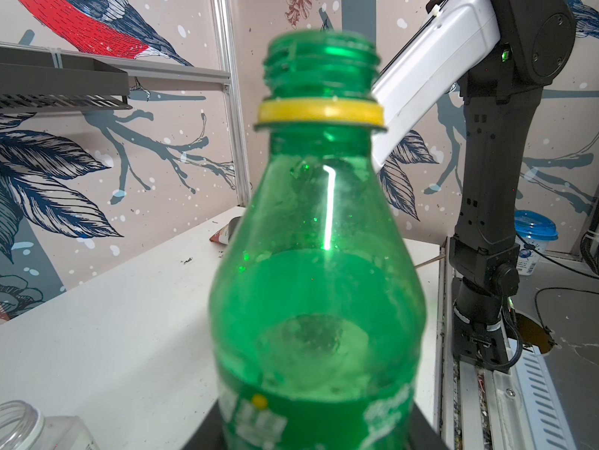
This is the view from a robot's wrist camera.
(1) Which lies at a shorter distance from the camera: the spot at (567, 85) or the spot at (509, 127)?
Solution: the spot at (509, 127)
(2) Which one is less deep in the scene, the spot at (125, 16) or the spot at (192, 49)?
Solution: the spot at (125, 16)
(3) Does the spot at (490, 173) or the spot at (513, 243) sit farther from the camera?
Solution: the spot at (513, 243)
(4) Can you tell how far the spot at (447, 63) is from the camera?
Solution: roughly 23.0 cm
